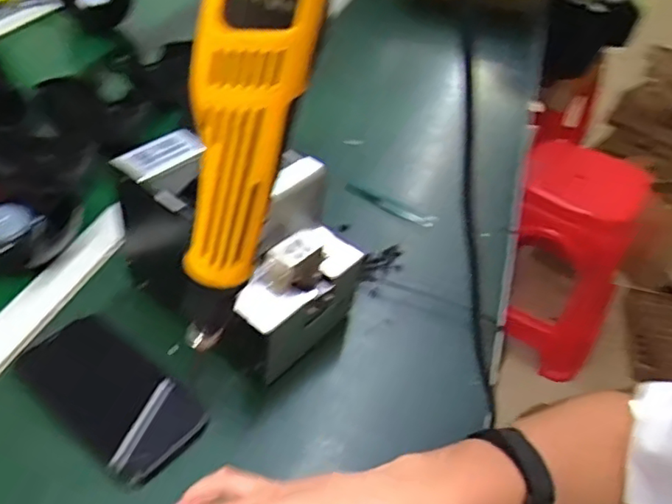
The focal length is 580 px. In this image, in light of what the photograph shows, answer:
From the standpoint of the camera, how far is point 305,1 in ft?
0.681

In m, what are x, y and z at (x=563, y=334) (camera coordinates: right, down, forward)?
(0.570, 0.206, 1.465)

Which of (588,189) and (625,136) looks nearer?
(588,189)

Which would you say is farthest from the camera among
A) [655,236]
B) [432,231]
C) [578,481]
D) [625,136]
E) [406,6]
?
[625,136]

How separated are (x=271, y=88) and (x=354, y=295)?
15.15 inches

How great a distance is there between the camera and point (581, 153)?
1487 millimetres

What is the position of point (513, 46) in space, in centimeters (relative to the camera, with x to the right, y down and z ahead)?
(45.3, -52.4, 149.3)

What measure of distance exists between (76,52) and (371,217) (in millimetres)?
666

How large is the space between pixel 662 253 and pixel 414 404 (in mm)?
1495

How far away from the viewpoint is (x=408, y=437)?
488mm

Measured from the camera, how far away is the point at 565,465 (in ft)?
1.347

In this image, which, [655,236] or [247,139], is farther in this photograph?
[655,236]

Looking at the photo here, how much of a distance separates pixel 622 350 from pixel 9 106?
1.423 meters

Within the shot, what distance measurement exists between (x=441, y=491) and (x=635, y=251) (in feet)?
5.190

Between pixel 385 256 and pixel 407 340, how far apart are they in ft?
0.362

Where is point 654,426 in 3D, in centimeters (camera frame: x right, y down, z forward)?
(21.0, 11.5, 38.6)

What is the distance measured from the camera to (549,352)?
1.474 m

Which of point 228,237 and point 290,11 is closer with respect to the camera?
point 290,11

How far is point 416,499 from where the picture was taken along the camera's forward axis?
33.2cm

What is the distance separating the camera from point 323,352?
0.533 m

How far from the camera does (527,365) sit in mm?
1484

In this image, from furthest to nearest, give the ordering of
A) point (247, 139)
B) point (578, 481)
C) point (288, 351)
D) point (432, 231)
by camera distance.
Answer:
point (432, 231)
point (288, 351)
point (578, 481)
point (247, 139)

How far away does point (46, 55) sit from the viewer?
1023 mm
